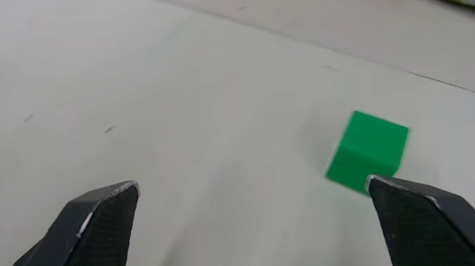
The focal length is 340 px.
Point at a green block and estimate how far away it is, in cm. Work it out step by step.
Pixel: (368, 151)
Opposite edges: (339, 140), (399, 166)
Apparent size = sqrt((399 - 339)^2 + (166 - 140)^2) = 65 px
True size: about 2.7 cm
Distance from the camera = focal length * true size / apparent size = 340 * 2.7 / 65 = 14.1 cm
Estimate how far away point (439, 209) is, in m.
0.069
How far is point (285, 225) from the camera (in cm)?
15.2
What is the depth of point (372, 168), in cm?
15.0
